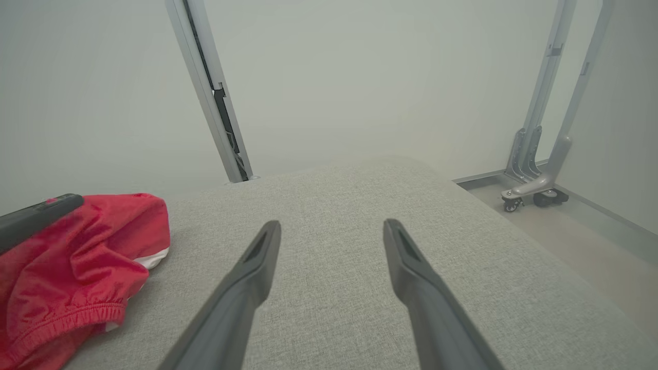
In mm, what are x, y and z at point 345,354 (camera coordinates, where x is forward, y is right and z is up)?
(186, 12, -122)

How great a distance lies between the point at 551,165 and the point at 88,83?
4.207 ft

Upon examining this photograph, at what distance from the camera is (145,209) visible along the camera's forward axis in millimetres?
261

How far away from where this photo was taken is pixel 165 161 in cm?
67.4

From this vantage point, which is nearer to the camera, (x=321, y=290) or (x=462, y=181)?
(x=321, y=290)

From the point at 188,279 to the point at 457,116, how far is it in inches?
33.08

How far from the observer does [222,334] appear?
61mm

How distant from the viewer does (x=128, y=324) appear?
0.218m

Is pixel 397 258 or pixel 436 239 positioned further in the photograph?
pixel 436 239

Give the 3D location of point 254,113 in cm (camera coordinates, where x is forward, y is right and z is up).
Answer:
(68.1, -19.6, 19.3)

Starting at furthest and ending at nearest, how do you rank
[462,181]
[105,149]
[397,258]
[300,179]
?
[462,181] > [105,149] > [300,179] > [397,258]

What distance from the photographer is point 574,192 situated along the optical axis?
2.436 feet

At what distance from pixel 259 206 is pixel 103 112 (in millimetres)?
522

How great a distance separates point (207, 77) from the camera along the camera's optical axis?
62.2 centimetres

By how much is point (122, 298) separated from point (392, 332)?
0.732 ft

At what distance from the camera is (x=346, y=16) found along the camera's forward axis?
613 millimetres

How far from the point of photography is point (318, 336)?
198mm

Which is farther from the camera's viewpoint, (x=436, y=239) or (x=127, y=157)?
(x=127, y=157)

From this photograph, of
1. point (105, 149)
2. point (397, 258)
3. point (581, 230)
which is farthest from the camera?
point (581, 230)

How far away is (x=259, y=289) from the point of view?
0.081 meters

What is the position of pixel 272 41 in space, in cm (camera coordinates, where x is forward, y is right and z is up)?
(60.9, -13.5, 34.7)

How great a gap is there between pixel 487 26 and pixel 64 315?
3.217 ft

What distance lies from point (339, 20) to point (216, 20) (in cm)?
28.4
